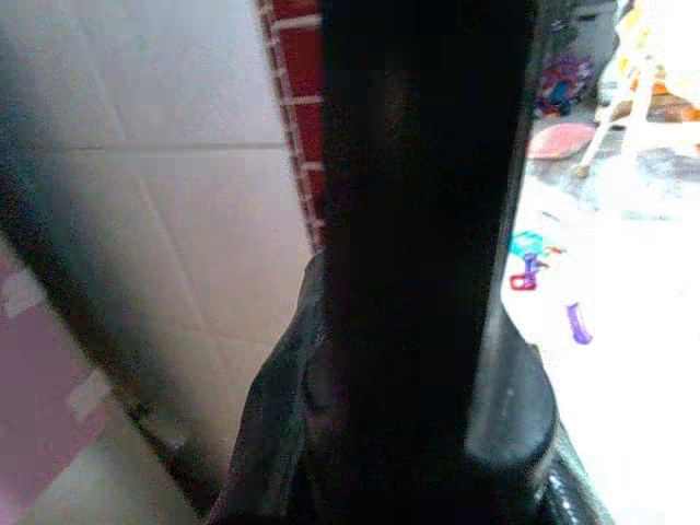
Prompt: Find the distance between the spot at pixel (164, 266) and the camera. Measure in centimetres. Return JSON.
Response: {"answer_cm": 53.7}

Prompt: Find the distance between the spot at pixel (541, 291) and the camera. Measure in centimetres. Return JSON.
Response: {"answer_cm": 129.6}

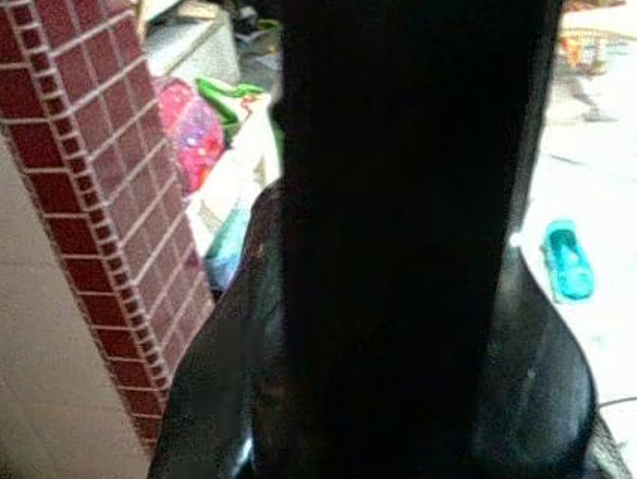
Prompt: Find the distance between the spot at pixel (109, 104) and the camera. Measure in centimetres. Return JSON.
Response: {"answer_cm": 61.5}

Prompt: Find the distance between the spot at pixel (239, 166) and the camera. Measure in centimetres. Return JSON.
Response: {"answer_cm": 108.0}

